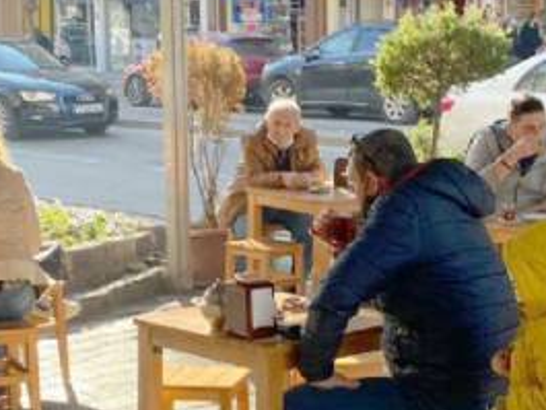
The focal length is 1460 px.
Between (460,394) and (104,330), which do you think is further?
(104,330)

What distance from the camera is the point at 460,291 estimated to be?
4363 millimetres

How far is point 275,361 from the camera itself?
15.0 ft

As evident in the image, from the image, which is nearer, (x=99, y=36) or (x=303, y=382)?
(x=303, y=382)

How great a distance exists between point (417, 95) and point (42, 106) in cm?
1024

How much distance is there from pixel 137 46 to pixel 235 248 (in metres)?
28.6

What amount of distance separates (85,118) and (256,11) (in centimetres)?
1371

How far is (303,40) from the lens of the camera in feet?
107

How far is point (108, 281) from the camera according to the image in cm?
940

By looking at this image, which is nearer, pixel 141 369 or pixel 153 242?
pixel 141 369

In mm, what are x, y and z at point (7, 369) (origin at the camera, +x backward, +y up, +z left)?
(-6338, -723, 1166)

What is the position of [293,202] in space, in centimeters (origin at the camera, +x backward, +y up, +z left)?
(-824, 1, -11)

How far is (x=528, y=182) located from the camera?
7.84 m

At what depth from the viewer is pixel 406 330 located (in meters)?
4.48

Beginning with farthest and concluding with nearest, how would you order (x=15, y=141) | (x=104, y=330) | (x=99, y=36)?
1. (x=99, y=36)
2. (x=15, y=141)
3. (x=104, y=330)

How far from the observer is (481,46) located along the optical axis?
35.2 feet

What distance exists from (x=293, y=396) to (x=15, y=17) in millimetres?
36341

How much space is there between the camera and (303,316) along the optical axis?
4.96 meters

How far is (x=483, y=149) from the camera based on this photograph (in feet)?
26.2

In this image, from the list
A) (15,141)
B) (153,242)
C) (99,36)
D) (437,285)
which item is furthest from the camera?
(99,36)

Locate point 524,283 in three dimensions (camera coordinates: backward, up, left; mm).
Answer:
(-4111, -219, -698)

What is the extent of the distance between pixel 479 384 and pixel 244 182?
14.6ft

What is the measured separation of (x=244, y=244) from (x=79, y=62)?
3064 cm
